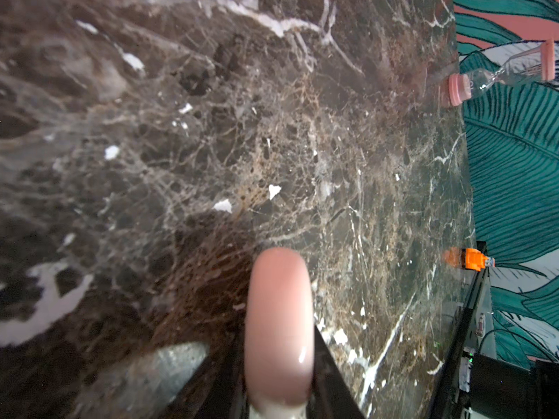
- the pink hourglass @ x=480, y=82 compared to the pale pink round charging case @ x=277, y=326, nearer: the pale pink round charging case
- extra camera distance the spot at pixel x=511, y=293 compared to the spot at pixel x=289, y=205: 39 centimeters
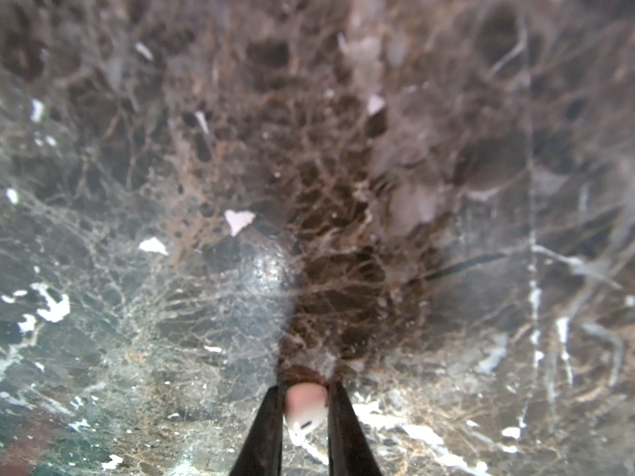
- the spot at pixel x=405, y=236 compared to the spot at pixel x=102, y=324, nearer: the spot at pixel x=405, y=236
